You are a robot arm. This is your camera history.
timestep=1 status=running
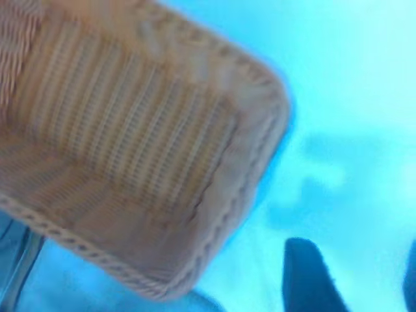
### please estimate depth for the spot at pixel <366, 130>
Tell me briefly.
Depth: 15.2 inches.

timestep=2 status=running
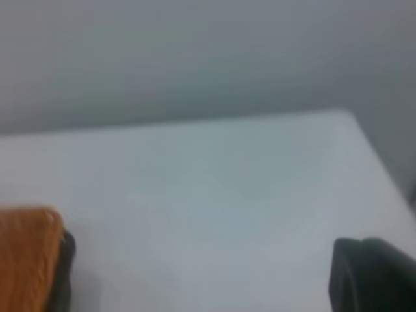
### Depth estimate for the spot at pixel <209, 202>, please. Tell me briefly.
About 21.9 inches.

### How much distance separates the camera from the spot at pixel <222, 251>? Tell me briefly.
About 19.6 inches.

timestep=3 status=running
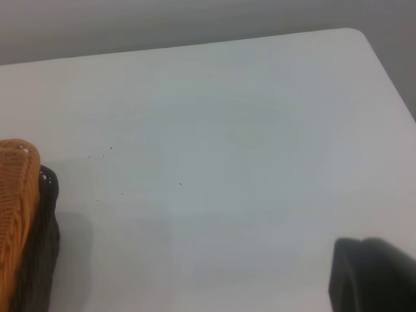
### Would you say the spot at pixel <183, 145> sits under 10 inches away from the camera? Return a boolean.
False

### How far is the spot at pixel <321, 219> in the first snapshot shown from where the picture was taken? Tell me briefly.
Roughly 15.7 inches from the viewpoint.

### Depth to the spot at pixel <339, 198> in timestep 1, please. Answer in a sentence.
It's about 15.5 inches away.

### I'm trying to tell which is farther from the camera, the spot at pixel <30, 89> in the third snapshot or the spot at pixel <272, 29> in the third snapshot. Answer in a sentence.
The spot at pixel <272, 29> in the third snapshot lies farther out.

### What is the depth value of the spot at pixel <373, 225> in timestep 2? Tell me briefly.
Roughly 20.6 inches from the viewpoint.

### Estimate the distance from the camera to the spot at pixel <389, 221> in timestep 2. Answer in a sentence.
It's about 20.8 inches away.

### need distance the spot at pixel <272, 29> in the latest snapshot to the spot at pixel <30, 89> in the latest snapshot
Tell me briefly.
Approximately 16.5 inches.

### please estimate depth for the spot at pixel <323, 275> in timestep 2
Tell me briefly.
Approximately 18.4 inches.

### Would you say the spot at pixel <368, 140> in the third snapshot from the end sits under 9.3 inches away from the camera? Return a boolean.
False

